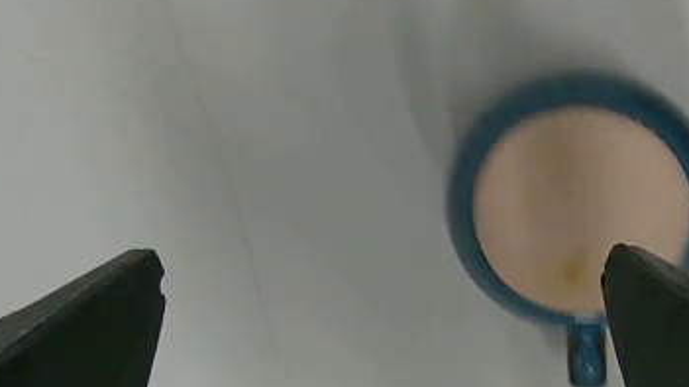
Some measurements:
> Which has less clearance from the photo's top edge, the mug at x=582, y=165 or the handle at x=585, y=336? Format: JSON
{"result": "the mug"}
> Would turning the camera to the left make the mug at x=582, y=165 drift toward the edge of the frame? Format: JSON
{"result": "yes"}
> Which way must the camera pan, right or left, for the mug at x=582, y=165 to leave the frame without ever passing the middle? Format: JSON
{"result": "left"}
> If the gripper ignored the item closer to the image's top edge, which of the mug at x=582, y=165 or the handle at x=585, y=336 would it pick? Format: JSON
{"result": "the handle"}
